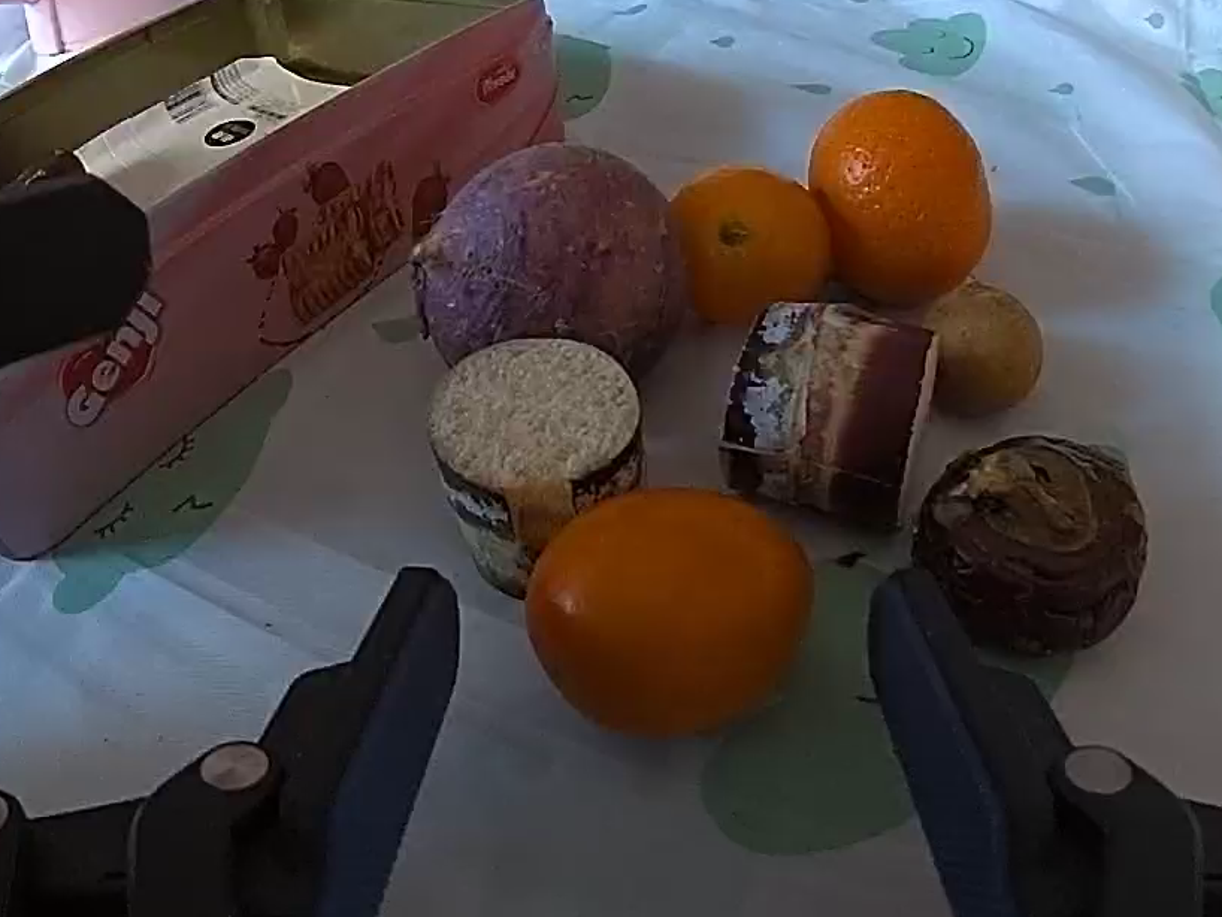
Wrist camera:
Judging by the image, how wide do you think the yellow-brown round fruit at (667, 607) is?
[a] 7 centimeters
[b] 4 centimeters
[b] 4 centimeters
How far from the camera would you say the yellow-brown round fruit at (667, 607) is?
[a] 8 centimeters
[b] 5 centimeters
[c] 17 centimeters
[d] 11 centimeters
[d] 11 centimeters
